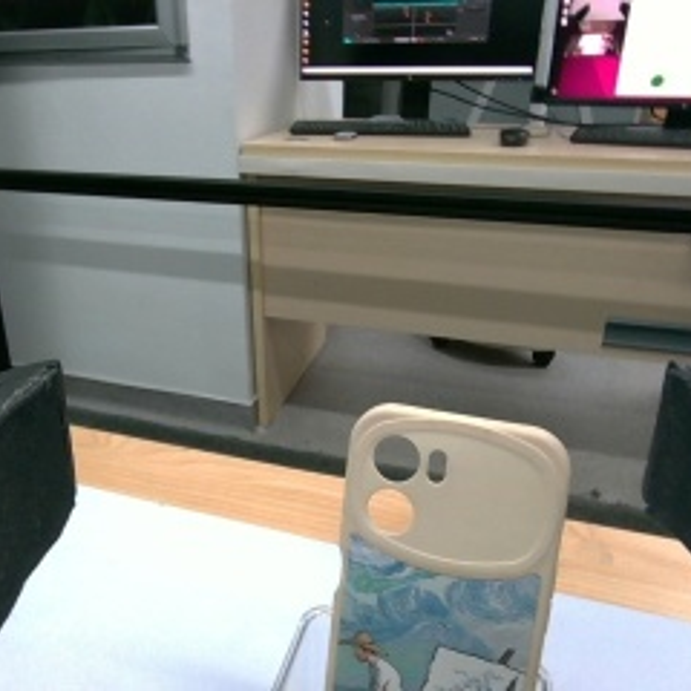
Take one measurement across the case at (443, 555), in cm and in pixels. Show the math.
Real size ≈ 8.0 cm
Opposite edges: (340, 544), (557, 569)
Apparent size = sqrt((557 - 340)^2 + (569 - 544)^2) = 218 px
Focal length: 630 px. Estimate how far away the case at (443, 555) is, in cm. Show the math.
Depth = focal length * real size / apparent size = 630 * 8.0 / 218 = 23.1 cm
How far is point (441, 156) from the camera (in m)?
1.28
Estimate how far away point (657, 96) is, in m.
1.43
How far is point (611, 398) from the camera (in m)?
1.85
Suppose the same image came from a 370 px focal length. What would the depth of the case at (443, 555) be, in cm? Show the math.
Depth = focal length * real size / apparent size = 370 * 8.0 / 218 = 13.6 cm
